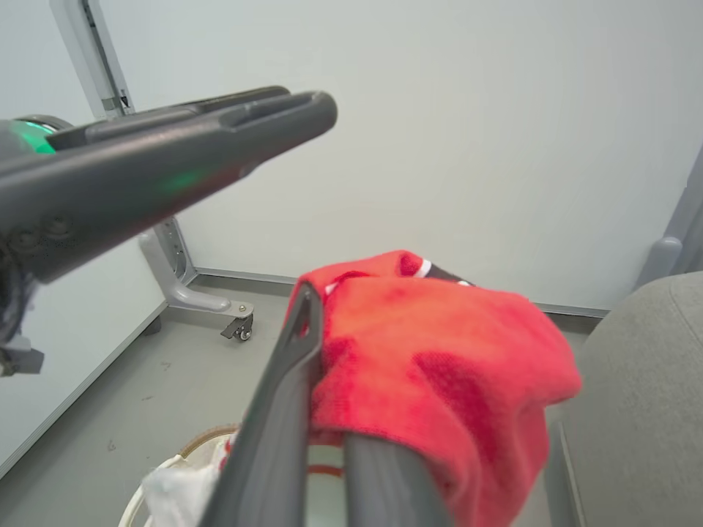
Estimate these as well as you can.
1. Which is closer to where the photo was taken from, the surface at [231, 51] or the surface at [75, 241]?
The surface at [75, 241]
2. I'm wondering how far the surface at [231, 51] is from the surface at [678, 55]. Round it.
62 cm
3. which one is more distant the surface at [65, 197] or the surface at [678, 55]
The surface at [678, 55]
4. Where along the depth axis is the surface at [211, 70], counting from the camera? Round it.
59 cm
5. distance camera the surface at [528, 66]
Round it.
51 cm
